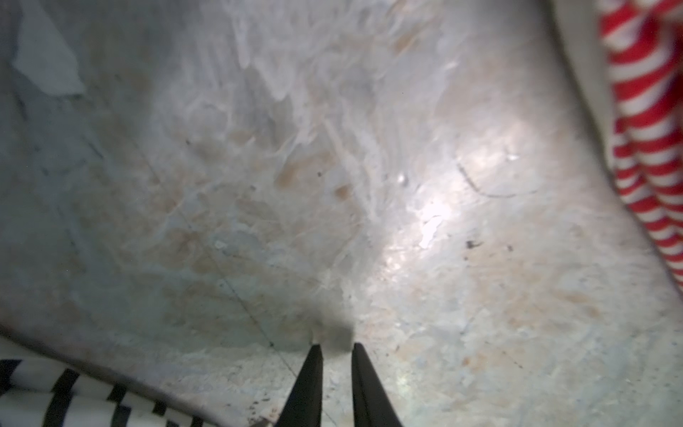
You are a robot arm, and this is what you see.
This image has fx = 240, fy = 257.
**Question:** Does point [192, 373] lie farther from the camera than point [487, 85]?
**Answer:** Yep.

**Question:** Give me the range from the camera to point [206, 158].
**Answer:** Approximately 7.2 centimetres.

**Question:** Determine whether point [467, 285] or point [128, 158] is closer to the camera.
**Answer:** Point [128, 158].

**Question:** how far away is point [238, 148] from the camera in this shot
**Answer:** Approximately 7.1 centimetres.

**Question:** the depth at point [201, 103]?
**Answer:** Approximately 6.6 centimetres.

